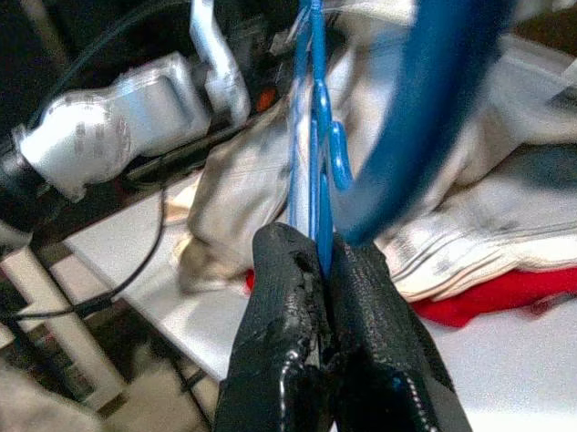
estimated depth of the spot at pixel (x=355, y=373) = 0.058 m
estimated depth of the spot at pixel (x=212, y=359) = 0.323 m
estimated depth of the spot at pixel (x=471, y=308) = 0.272 m
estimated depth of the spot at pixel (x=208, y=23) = 0.257 m
